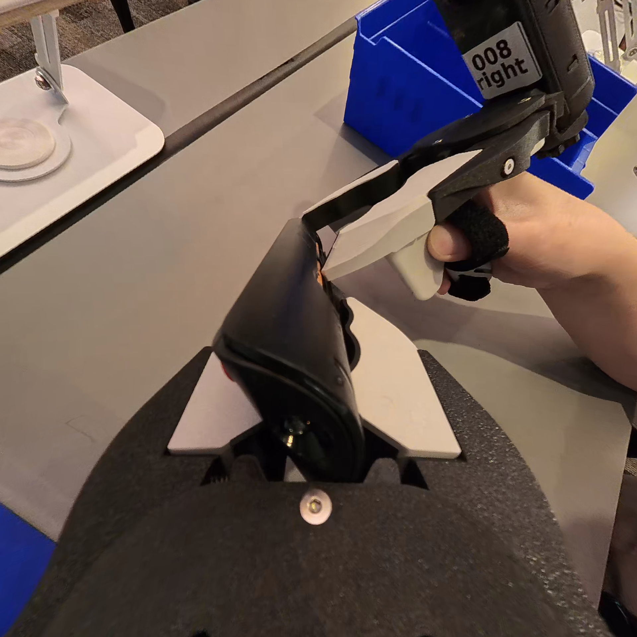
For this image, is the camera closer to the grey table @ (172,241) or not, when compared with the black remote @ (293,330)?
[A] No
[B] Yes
[A]
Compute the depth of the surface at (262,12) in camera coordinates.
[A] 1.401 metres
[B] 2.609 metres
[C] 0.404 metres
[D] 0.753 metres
[C]
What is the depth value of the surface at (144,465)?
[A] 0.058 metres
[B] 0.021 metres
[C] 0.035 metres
[A]
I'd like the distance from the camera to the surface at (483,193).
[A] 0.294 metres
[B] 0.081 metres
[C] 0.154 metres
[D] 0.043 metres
[C]
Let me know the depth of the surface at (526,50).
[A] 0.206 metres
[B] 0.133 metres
[B]
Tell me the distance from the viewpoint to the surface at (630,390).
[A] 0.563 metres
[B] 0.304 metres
[B]
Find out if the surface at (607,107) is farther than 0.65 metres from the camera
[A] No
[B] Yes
[A]
